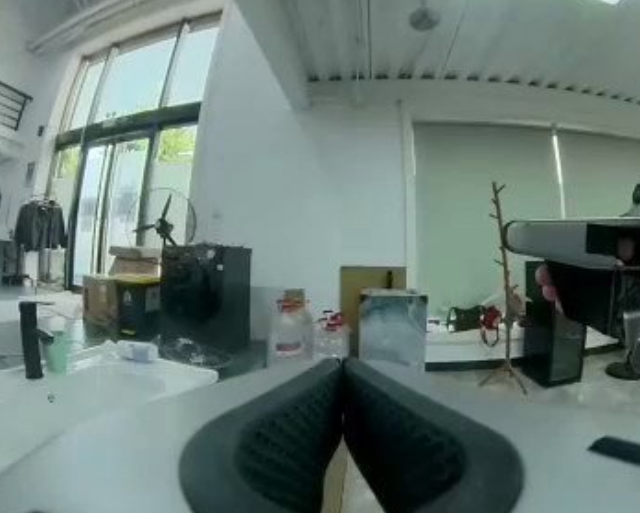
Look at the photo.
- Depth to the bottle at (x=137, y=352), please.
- Roughly 29.0 inches.
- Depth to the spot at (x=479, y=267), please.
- Roughly 105.2 inches.
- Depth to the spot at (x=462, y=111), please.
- Roughly 101.1 inches.
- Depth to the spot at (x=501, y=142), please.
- Roughly 102.6 inches.
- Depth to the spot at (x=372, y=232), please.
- Roughly 109.1 inches.
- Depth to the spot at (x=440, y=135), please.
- Roughly 106.5 inches.
